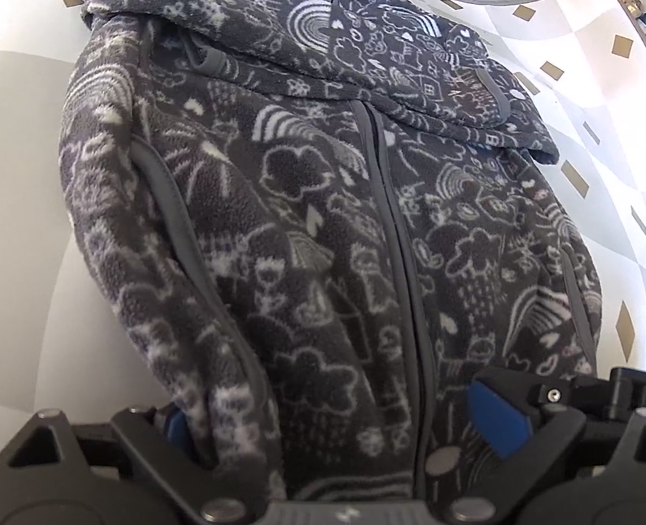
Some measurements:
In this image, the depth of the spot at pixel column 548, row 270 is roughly 0.242 m.
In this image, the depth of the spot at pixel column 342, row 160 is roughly 0.208 m.
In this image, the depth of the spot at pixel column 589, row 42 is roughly 0.622 m.
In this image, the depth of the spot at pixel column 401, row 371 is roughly 0.158 m.
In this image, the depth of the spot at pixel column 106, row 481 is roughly 0.060 m.
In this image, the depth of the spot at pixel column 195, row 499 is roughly 0.061 m.
